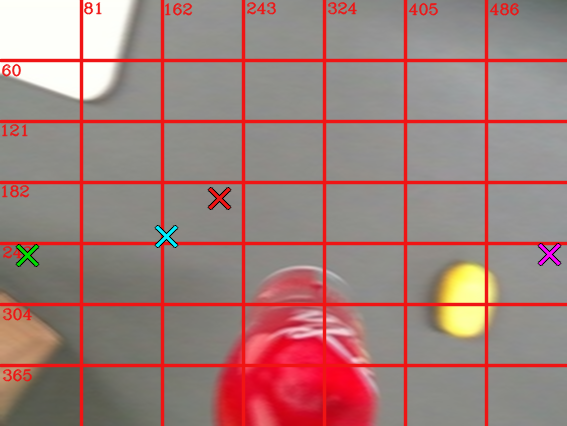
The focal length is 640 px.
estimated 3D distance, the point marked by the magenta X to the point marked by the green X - 572 millimetres
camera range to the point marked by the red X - 687 millimetres
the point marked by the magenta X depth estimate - 669 millimetres
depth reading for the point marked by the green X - 712 millimetres
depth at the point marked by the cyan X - 698 millimetres
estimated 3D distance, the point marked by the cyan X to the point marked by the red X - 72 millimetres
